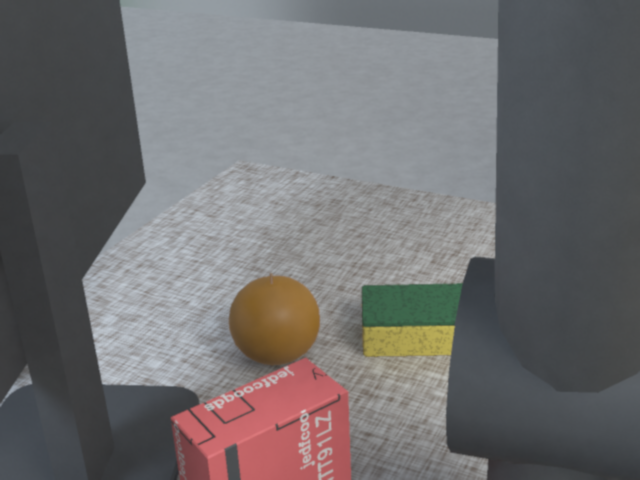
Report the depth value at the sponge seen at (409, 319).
I'd say 78.2cm.
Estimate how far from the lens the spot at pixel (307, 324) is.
It's 76.4cm away.
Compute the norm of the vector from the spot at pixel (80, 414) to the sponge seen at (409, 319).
Best guess: 30.2cm.
